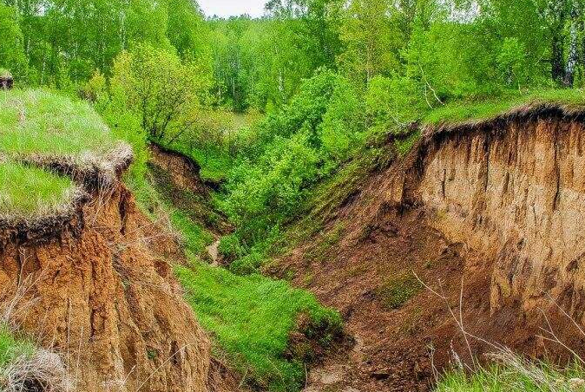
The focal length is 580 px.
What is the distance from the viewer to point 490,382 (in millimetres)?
5529

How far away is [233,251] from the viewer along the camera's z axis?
2377 cm

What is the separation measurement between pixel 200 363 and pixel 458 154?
1095 cm

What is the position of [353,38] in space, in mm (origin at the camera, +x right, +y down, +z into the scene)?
(2911, -7465, 27580)

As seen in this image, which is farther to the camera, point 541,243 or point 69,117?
point 541,243

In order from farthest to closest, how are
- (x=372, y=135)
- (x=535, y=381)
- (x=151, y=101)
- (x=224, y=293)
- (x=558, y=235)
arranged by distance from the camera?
(x=151, y=101) > (x=372, y=135) > (x=224, y=293) > (x=558, y=235) > (x=535, y=381)

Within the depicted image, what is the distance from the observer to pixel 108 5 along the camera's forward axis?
119 feet

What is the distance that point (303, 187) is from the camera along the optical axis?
24.6 m

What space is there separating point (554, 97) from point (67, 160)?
10989 millimetres

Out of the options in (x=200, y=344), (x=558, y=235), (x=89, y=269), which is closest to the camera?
(x=89, y=269)

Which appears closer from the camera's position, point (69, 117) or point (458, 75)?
point (69, 117)

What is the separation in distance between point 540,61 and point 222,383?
13.3 metres

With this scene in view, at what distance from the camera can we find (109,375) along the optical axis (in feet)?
18.2

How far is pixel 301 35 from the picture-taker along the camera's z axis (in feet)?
111

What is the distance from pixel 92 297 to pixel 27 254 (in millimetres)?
863

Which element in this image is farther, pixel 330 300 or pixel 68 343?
pixel 330 300

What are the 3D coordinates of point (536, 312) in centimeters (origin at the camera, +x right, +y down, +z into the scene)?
(543, 259, 1270)

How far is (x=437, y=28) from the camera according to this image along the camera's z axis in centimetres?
1952

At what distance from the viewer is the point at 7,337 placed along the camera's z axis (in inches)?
170

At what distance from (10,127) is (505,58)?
12442mm

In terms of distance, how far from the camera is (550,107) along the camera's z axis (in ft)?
43.1

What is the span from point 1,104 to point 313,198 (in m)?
15.5

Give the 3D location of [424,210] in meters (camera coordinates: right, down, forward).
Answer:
(4.15, 0.45, 18.07)
